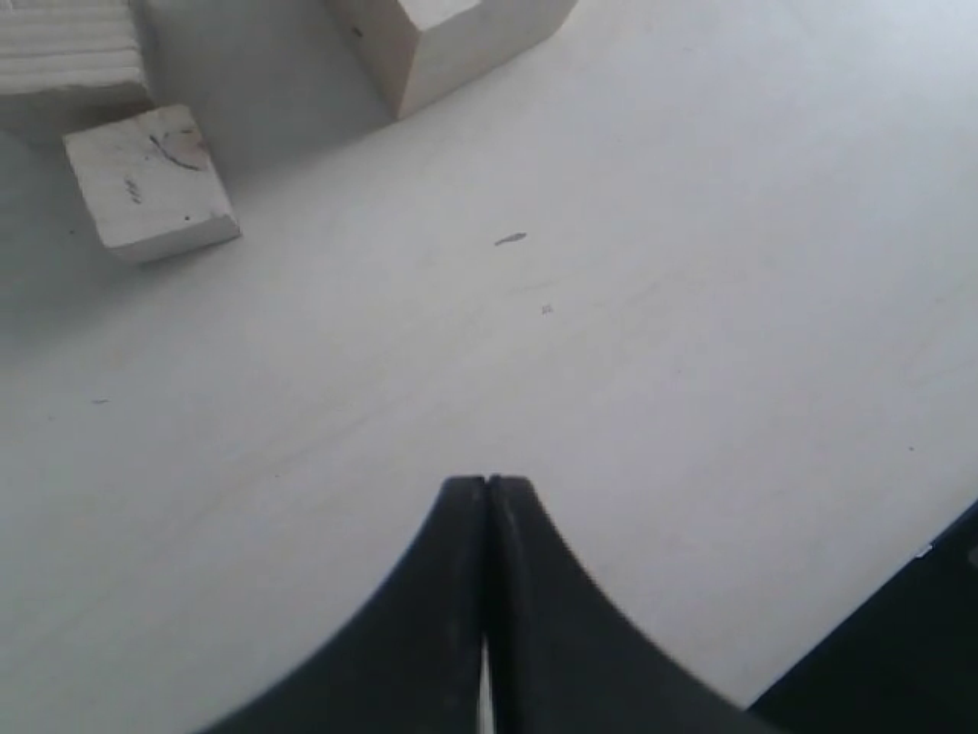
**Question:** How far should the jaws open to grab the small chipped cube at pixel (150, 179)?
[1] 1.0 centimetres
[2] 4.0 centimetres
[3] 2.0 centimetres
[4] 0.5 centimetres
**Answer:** [2] 4.0 centimetres

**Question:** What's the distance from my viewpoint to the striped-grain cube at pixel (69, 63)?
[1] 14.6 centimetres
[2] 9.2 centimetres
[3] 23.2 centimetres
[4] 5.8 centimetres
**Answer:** [3] 23.2 centimetres

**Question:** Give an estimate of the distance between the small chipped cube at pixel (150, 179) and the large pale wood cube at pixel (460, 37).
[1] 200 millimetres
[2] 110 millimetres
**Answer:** [2] 110 millimetres

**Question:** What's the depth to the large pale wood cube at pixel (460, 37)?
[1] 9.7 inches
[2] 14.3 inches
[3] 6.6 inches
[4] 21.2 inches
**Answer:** [1] 9.7 inches

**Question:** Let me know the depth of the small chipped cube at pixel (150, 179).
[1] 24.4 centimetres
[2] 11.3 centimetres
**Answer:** [1] 24.4 centimetres

